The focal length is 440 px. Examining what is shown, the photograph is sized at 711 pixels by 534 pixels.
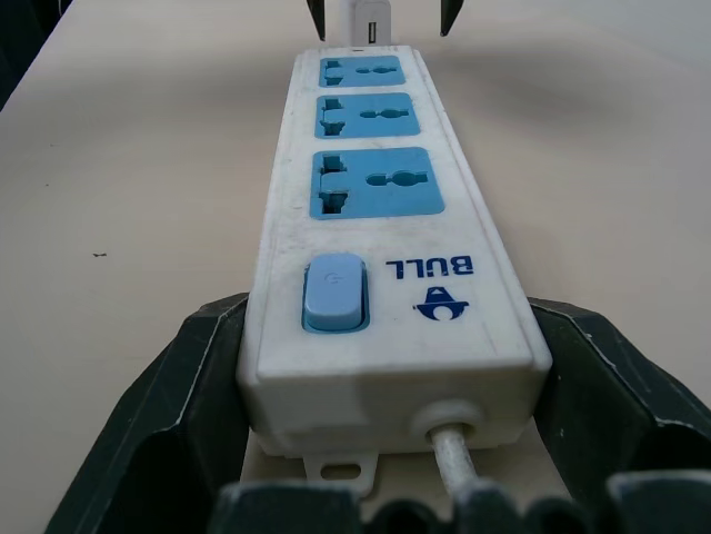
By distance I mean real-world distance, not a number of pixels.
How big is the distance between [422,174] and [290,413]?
0.067m

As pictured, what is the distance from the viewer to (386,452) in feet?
0.277

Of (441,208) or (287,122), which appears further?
(287,122)

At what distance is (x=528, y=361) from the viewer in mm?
71

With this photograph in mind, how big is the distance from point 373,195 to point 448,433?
0.055 m

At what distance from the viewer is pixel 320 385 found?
0.072 metres

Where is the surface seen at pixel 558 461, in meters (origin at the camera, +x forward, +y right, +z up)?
(0.074, 0.035, -0.033)

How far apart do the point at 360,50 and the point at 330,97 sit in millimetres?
50

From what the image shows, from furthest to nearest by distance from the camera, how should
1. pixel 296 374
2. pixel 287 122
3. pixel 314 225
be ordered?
pixel 287 122
pixel 314 225
pixel 296 374

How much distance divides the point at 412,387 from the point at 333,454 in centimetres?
2.3

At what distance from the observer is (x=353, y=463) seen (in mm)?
86

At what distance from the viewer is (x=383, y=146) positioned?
12.2 cm

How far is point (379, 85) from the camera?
0.512 feet

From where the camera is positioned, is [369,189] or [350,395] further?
[369,189]

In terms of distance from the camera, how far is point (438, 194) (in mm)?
105

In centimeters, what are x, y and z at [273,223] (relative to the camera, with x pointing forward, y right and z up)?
(10.1, -1.8, 1.0)

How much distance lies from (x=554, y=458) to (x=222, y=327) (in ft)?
0.199

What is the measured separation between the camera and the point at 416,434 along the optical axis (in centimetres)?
8.0

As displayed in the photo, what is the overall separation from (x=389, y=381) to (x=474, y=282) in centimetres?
2.6

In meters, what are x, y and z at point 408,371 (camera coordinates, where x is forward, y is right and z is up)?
(0.072, 0.010, -0.017)

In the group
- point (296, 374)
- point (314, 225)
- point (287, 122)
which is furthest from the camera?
point (287, 122)

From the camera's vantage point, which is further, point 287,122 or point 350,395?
point 287,122

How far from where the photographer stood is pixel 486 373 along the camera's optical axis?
0.072 metres
